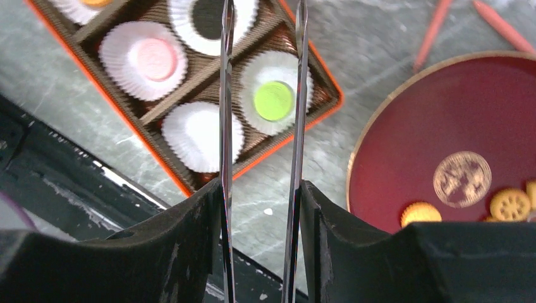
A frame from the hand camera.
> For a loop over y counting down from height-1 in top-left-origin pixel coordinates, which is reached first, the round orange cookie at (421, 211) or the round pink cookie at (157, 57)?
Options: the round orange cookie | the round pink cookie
the round orange cookie
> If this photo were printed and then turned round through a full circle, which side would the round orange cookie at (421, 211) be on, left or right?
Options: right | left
right
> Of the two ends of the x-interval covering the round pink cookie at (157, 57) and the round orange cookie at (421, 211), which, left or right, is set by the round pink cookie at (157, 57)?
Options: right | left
left
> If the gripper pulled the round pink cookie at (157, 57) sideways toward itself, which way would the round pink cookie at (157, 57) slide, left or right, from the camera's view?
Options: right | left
right
